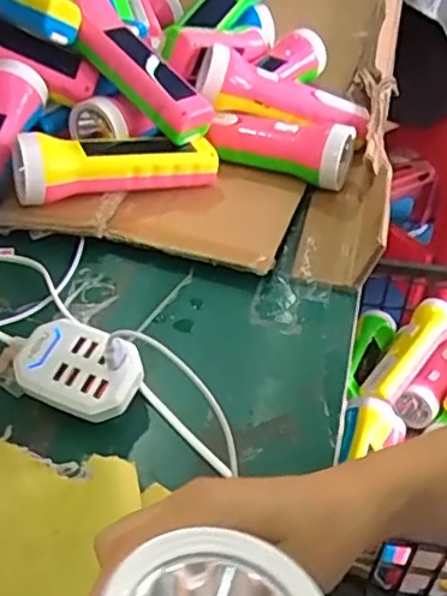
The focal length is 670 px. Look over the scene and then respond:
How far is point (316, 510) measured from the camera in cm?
28.0

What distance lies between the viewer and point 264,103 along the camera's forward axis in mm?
598

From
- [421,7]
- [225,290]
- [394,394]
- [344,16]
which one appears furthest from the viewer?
[421,7]

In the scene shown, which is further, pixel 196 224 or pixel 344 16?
pixel 344 16

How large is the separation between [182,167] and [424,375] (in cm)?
43.6

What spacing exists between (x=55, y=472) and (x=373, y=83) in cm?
48.2

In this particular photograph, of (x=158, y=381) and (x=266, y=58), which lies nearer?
(x=158, y=381)

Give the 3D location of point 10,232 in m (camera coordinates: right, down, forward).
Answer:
(-0.164, -0.050, 0.516)

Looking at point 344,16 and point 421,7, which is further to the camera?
point 421,7

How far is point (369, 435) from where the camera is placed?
72.4cm

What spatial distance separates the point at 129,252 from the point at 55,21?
0.187 meters

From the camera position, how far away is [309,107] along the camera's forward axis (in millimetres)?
607

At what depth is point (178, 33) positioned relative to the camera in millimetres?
602

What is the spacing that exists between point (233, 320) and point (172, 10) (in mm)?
466

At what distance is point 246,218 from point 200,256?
6.7 cm

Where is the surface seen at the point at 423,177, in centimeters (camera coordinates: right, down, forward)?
(50.2, -30.2, 172.8)

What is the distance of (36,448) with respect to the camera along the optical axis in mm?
382

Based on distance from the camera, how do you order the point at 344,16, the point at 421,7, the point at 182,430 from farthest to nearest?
the point at 421,7
the point at 344,16
the point at 182,430

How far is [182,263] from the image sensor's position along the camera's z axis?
0.504 meters

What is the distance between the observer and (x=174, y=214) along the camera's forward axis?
0.540m

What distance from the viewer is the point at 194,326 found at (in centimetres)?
46.6

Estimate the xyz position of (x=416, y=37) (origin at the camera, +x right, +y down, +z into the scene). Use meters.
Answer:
(0.336, -0.452, 1.215)

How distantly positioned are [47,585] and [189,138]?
36.2 centimetres
